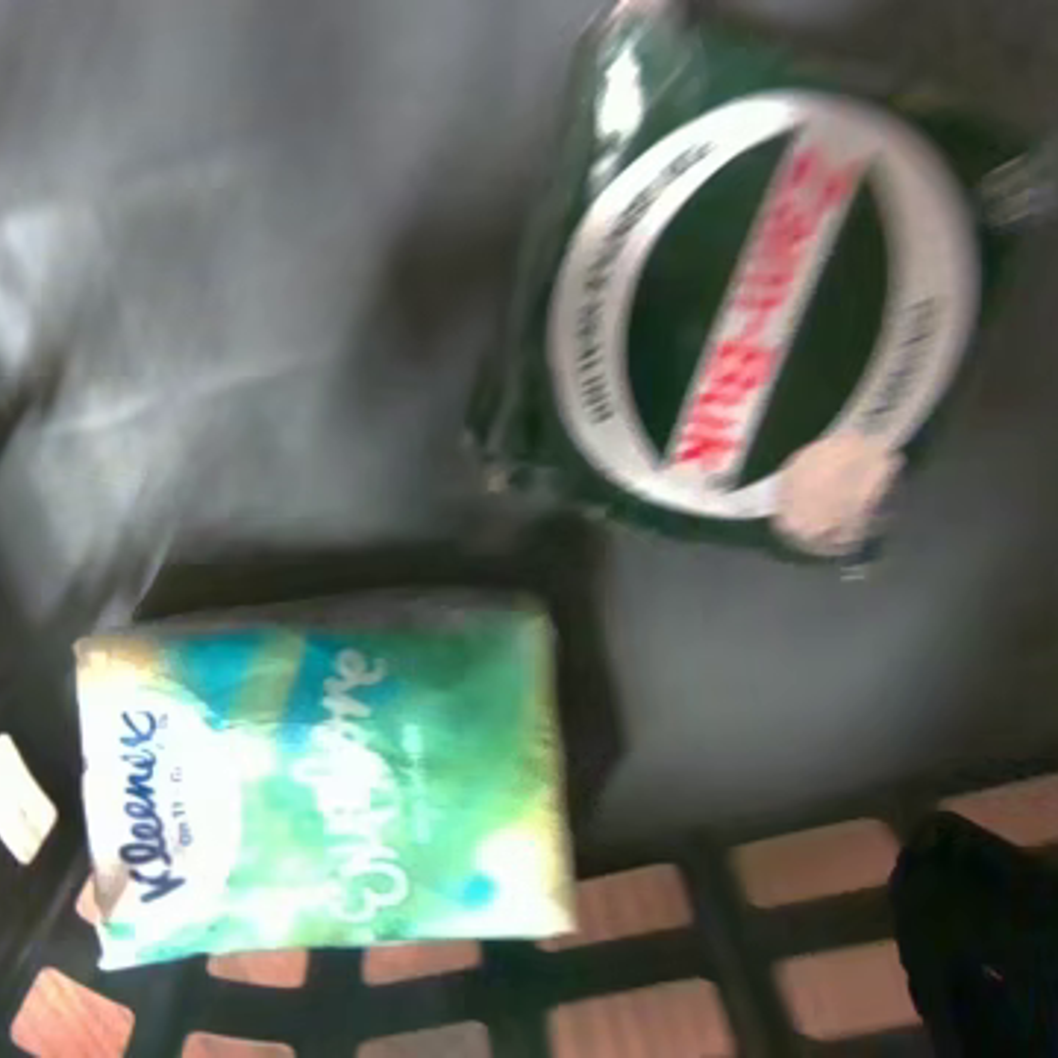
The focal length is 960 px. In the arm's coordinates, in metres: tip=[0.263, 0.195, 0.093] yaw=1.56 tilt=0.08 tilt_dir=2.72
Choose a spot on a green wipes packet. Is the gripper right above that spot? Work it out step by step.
Green wipes packet: pixel (321, 753)
Going straight down, the gripper lands at: (407, 635)
Error right in the image: about -0.013 m
Error up in the image: about -0.016 m
Image right, in the arm's axes = (cos(yaw), sin(yaw)) = (cos(1.56), sin(1.56)) = (0.011, 1.000)
Image up, in the arm's axes = (-sin(yaw), cos(yaw)) = (-1.000, 0.011)
Move = error right * image right + error up * image up = -0.013 * (0.011, 1.000) + (-0.016) * (-1.000, 0.011) = (0.016, -0.013) m
Goal = tip + move = (0.263, 0.195) + (0.016, -0.013) = (0.279, 0.182) m
Length of the move = sqrt(0.016^2 + (-0.013)^2) = 0.021 m
Lined up (within 0.02 m)? 0.021 >= 0.02, so no
